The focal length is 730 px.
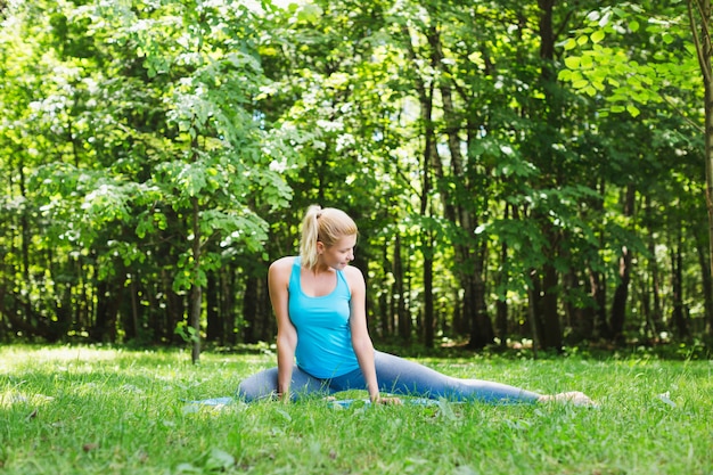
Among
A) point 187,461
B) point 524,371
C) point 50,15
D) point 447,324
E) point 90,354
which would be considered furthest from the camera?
point 447,324

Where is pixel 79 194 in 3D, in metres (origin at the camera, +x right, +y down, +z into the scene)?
(-3.86, -0.60, 10.13)

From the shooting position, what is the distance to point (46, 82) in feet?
41.0

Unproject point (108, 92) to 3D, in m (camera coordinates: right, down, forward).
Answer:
(-3.65, -2.13, 10.73)

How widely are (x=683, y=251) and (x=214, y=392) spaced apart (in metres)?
22.0

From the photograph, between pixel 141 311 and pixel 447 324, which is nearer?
pixel 141 311

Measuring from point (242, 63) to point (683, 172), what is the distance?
430 inches

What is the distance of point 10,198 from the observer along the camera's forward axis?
18250 mm

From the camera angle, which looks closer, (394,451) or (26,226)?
(394,451)

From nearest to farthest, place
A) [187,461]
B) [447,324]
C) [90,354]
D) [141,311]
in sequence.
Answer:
1. [187,461]
2. [90,354]
3. [141,311]
4. [447,324]

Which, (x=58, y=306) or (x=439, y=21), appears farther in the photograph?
(x=58, y=306)

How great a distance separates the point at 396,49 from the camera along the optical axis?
14016mm

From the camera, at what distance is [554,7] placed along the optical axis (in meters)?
17.1

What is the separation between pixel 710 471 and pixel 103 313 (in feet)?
69.5

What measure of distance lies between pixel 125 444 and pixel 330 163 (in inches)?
496

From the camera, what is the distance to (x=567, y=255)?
15.6 m

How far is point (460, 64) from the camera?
1475cm

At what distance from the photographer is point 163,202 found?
1028 cm

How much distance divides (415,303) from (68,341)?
1265 centimetres

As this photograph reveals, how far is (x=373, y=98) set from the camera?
48.6 feet

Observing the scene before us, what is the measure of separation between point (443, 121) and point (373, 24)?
2.52 m

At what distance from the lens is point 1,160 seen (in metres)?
21.9

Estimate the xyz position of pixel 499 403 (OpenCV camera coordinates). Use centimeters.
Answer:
(89, 104, 454)
